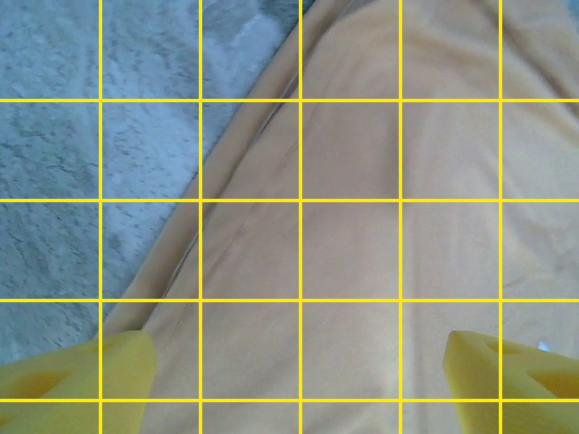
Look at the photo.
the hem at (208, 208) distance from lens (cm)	12.0
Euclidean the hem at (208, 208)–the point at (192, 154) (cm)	1.9
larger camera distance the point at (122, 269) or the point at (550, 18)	point at (550, 18)
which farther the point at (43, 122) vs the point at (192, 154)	point at (192, 154)
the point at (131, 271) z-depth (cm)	10.9
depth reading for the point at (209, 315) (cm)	12.5
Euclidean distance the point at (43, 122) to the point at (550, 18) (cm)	28.1
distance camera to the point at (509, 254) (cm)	23.7
